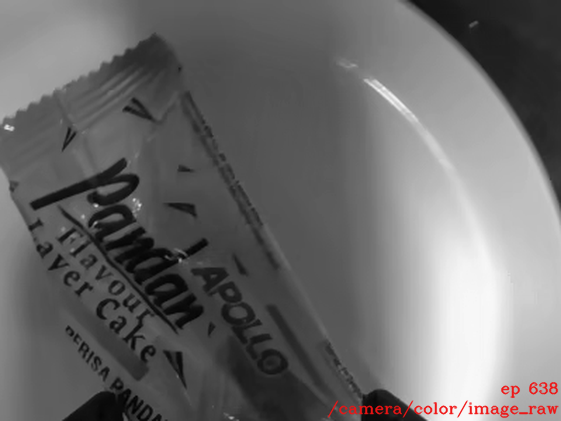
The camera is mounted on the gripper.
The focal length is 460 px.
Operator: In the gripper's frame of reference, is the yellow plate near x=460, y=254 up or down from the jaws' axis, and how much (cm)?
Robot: About 1.6 centimetres up.
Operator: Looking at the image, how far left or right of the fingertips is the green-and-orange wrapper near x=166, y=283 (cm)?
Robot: Around 1.4 centimetres left.
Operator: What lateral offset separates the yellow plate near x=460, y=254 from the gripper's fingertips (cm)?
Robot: Close to 6.3 centimetres right.
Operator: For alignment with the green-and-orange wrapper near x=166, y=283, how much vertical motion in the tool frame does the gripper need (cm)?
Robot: Go 2.5 centimetres up.
